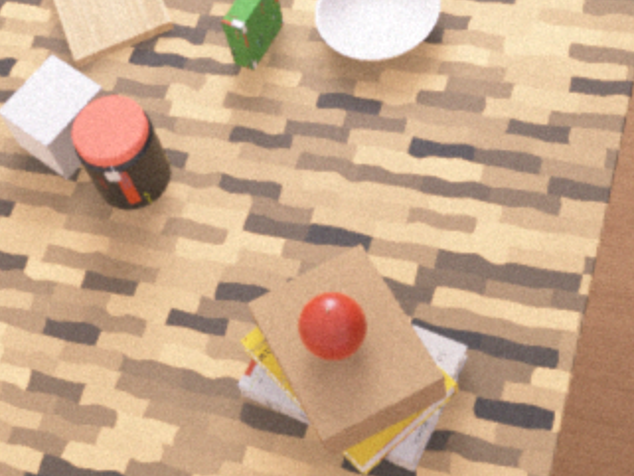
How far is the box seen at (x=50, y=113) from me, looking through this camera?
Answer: Around 1.29 m.
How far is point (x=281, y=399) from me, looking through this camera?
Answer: Around 1.15 m.
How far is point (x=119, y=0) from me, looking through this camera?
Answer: Around 1.44 m.
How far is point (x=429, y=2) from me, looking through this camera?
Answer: Around 1.35 m.
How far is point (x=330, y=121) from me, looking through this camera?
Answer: Around 1.32 m.
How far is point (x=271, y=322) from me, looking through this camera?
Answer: Around 1.10 m.
